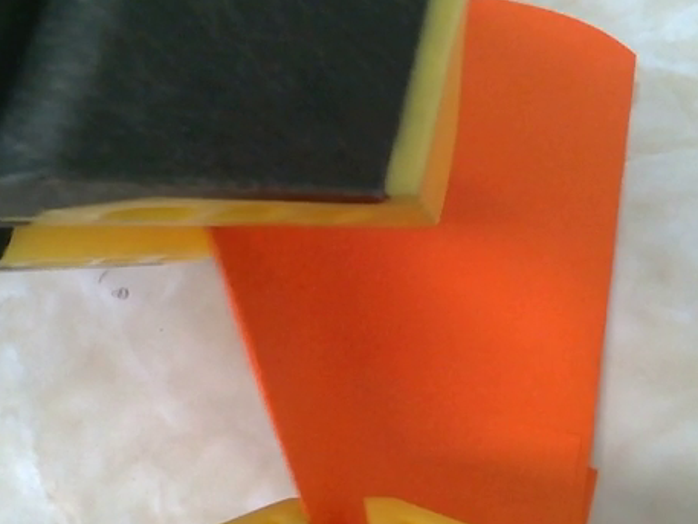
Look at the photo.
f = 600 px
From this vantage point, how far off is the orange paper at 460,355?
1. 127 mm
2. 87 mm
1. 127 mm
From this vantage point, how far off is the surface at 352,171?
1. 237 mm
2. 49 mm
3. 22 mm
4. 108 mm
2. 49 mm
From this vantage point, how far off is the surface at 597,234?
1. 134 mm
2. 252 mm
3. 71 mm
1. 134 mm
